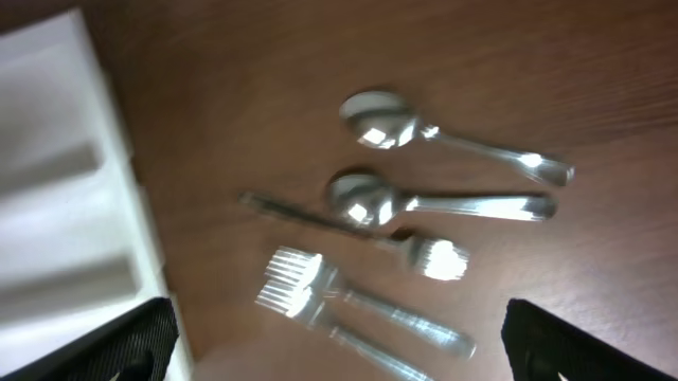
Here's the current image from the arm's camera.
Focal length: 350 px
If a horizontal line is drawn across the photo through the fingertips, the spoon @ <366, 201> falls above it.
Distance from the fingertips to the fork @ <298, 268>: 8.5 in.
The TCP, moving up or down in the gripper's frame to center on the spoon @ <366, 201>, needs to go 2.4 in down.
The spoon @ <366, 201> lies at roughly 11.6 in from the camera.
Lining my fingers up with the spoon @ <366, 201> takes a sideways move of 1.0 in to the right.
